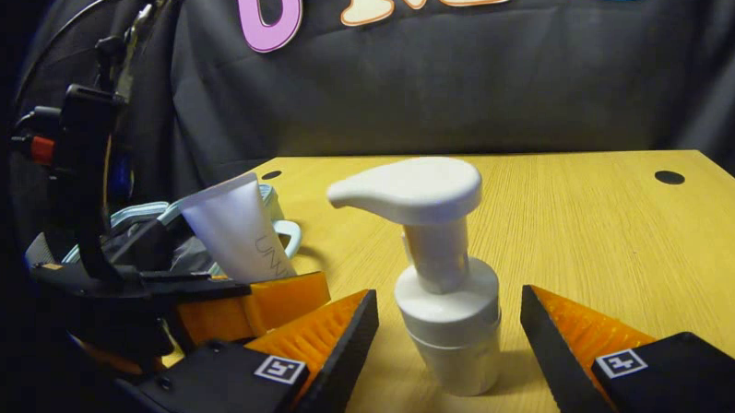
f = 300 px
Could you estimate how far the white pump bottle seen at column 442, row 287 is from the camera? 11.2 cm.
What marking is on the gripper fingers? Each finger has a small black and white square marker on it.
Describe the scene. A white pump bottle stands on a light wooden table between two black and orange gripper fingers. To the left are a white tube and a light-blue-edged container or bag, with dark robot parts nearby. A black curtain with colourful cut-out letters hangs behind the table.
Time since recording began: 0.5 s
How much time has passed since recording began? 0.5 s
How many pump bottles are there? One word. One
